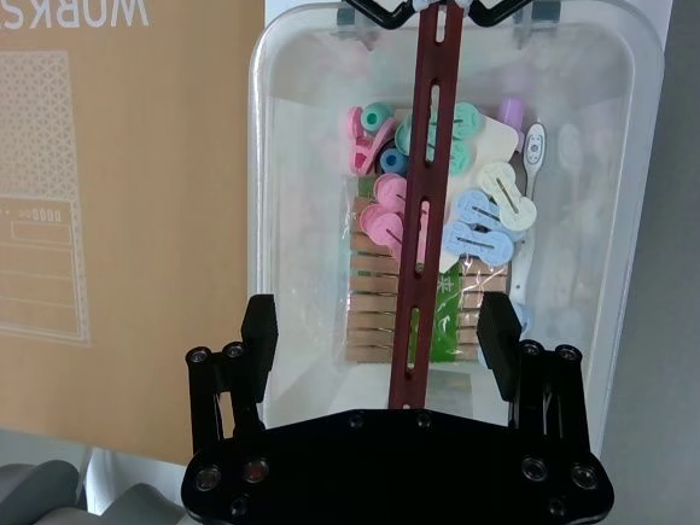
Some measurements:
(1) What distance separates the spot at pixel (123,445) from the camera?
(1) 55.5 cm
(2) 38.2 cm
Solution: 1
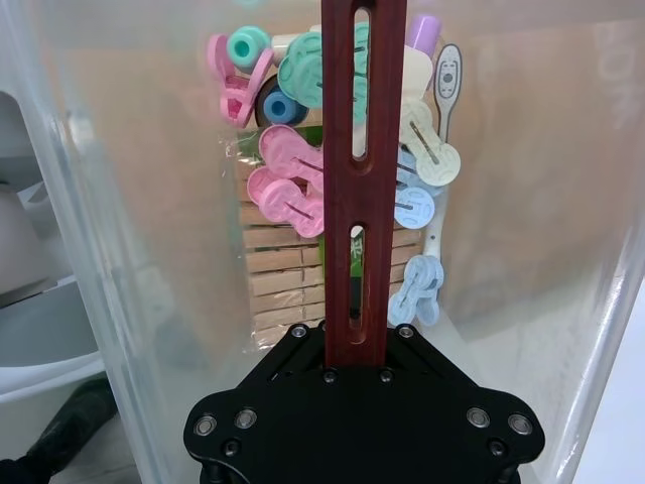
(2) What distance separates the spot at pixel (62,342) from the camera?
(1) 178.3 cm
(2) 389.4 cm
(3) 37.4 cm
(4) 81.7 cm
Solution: 3
